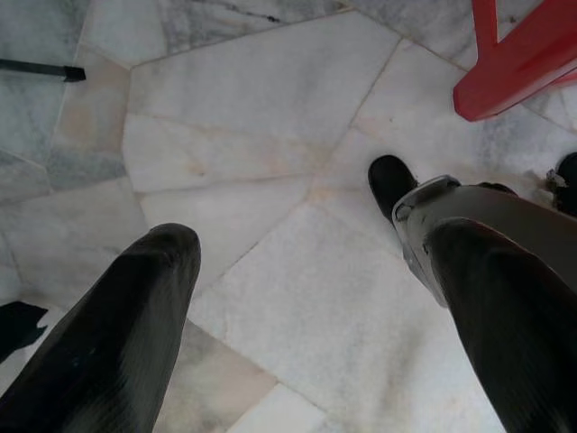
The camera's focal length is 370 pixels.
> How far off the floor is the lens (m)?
0.639
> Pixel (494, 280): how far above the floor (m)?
0.564
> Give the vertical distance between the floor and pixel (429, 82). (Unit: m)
0.000
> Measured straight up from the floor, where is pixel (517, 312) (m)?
0.570
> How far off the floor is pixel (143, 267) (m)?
0.573
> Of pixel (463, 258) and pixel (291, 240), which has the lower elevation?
pixel (291, 240)
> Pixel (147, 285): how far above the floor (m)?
0.577
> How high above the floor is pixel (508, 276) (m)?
0.566
